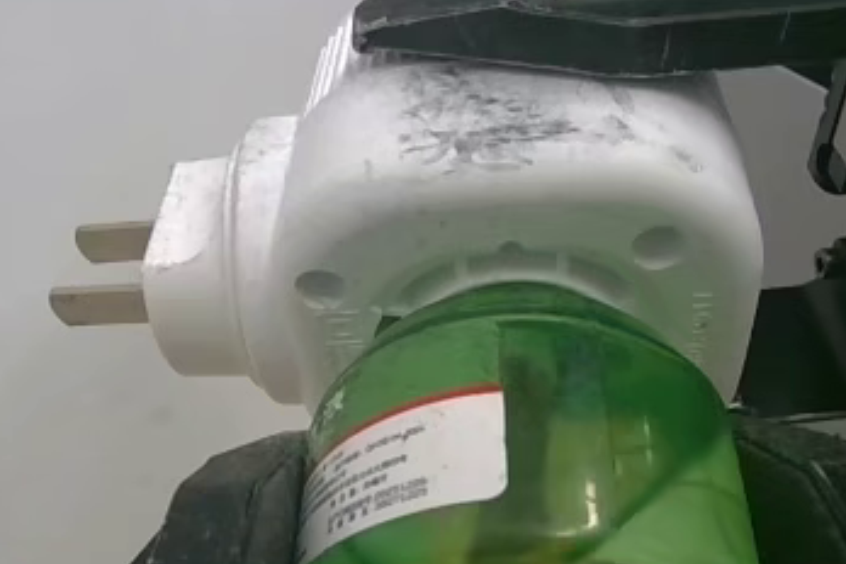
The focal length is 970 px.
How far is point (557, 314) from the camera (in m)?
0.082
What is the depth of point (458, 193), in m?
0.086
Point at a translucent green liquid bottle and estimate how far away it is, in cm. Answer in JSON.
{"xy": [521, 533], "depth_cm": 7.1}
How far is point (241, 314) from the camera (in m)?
0.100
